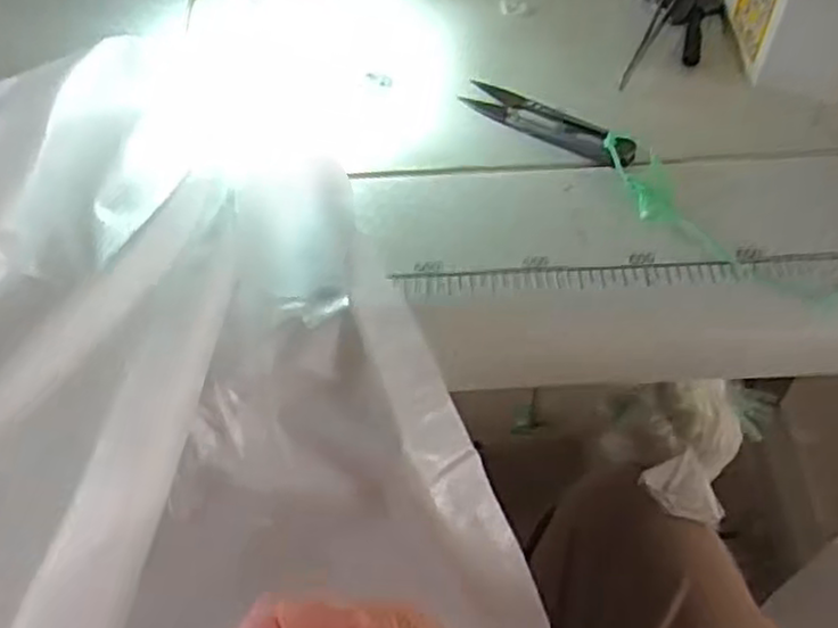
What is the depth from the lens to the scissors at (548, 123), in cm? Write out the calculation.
Edge pixels: (459, 97), (630, 165)
Real span parallel to the image plane ~ 9.6 cm
Span in the image = sqrt((630 - 459)**2 + (165 - 97)**2) = 184 px
Focal length ~ 820 px
Depth = focal length * real span / span in the image = 820 * 9.6 / 184 = 42.8 cm
